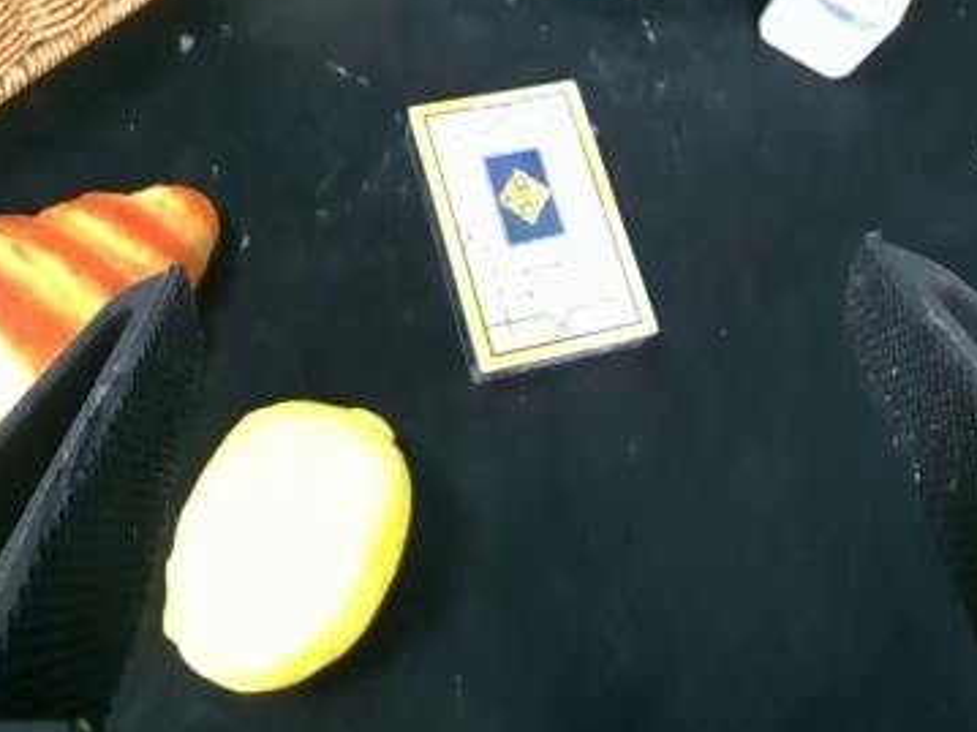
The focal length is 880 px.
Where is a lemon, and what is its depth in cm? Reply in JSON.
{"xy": [289, 542], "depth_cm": 22.0}
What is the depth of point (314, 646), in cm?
22.0
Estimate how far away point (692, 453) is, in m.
0.29
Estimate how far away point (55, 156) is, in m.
0.30
